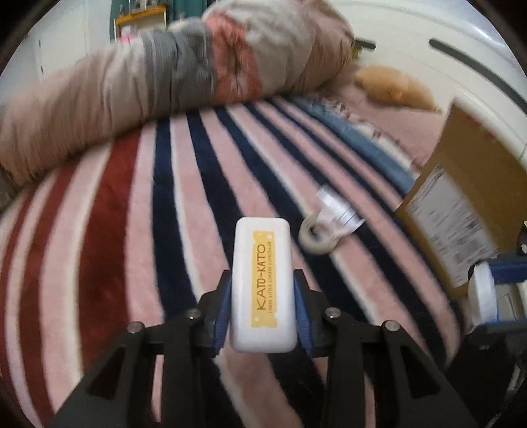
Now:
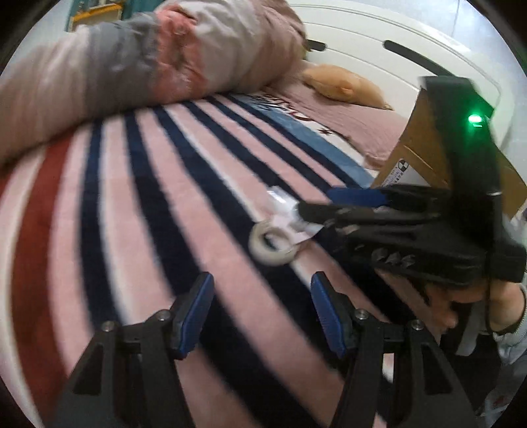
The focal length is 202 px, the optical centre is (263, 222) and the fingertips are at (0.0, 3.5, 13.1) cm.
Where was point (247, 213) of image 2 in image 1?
[299, 209]
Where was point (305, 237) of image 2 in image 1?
[346, 232]
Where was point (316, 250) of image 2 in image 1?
[355, 243]
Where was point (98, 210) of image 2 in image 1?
[170, 199]
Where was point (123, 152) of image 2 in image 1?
[189, 150]
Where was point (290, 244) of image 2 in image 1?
[332, 237]
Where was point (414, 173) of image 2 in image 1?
[449, 177]
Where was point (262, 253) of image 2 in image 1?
[308, 243]
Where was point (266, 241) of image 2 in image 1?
[312, 233]
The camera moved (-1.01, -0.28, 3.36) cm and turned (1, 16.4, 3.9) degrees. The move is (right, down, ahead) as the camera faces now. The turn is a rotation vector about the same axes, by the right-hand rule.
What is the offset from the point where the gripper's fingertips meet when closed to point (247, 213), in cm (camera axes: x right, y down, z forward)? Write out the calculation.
In image 1: (299, 209)
Lens distortion: small
Corrected for the turn = (299, 209) rotated by (-1, -16.4, -3.9) degrees = (240, 212)
Shift in x = 240 - 247 = -7 px, too small to triangulate
Depth by eye ~ 19.5 cm
Right of the camera = (x - centre x) * depth / focal length = (247 - 263) * 19.5 / 202 = -1.5 cm
Down from the camera = (y - centre y) * depth / focal length = (213 - 222) * 19.5 / 202 = -0.9 cm
From the fingertips = (right, down, depth) - fingertips = (-1.5, -0.9, 19.5) - (0.0, 3.5, 13.1) = (-1.5, -4.4, 6.4) cm
Between the fingers? no
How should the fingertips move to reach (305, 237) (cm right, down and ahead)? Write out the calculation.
In image 1: (346, 232)
Lens distortion: too large to triangulate
Depth by eye ~ 17.5 cm
Right of the camera ~ 3.8 cm
Down from the camera ~ 1.3 cm
From the fingertips = (right, down, depth) - fingertips = (3.8, 1.3, 17.5) - (0.0, 3.5, 13.1) = (3.8, -2.2, 4.4) cm
Between the fingers? no
